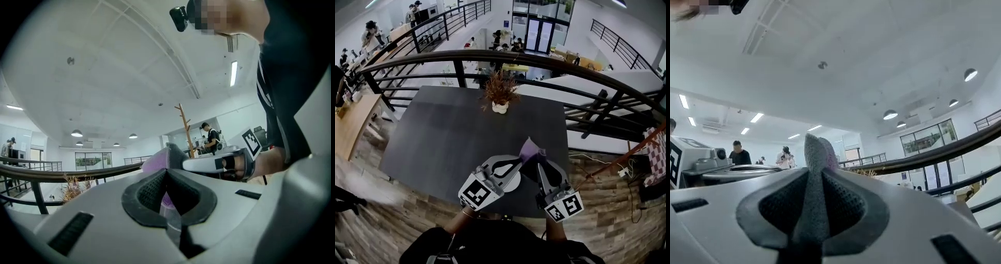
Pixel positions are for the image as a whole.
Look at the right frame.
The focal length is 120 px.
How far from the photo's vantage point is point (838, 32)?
2082 millimetres

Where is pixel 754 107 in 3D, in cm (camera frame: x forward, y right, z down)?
(193.3, -159.4, -43.6)

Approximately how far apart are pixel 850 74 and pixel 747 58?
9.919 feet

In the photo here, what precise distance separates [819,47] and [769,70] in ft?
4.430

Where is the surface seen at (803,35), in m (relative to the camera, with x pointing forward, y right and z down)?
(1.959, -0.649, -2.102)

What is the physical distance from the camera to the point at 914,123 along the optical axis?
20.777 feet

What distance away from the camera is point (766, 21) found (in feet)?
4.038

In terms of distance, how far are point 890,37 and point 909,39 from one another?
66.3 centimetres

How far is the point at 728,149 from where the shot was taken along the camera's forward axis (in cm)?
487.7

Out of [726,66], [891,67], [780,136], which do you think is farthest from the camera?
[780,136]

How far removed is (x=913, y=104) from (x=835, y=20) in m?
5.888

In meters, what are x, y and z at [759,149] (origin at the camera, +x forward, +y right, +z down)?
(5.872, -4.309, 1.158)

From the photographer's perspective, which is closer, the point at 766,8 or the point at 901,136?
the point at 766,8

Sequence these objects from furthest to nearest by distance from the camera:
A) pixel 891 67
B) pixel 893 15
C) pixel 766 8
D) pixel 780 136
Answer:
pixel 780 136
pixel 891 67
pixel 893 15
pixel 766 8

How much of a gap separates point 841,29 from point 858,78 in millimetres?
1951

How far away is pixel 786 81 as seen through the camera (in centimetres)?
256.7

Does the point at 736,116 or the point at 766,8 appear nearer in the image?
the point at 766,8

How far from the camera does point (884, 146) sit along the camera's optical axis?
296.16 inches

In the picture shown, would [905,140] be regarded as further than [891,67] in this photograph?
Yes

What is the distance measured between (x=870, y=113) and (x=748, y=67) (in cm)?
586.7

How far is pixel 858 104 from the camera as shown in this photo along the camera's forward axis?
17.693ft

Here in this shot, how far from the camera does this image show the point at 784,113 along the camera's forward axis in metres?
2.472

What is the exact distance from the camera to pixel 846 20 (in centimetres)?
182.1
